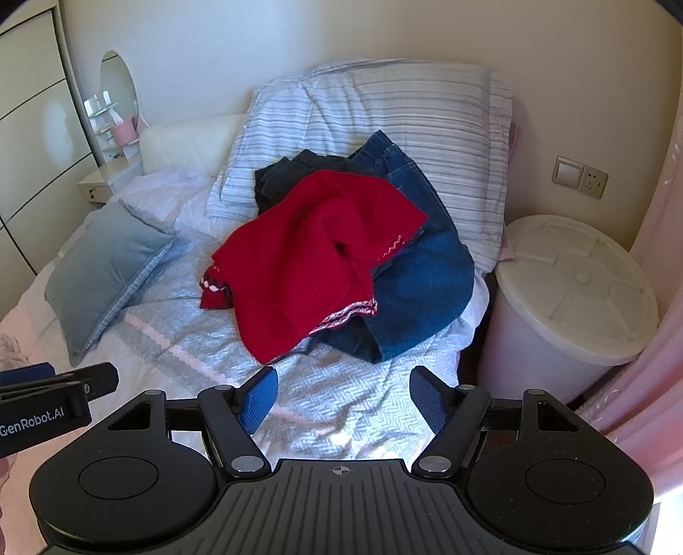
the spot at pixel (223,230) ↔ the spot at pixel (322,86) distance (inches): 18.6
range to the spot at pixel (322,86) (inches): 28.7
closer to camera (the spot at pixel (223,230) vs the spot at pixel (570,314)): spot at pixel (570,314)
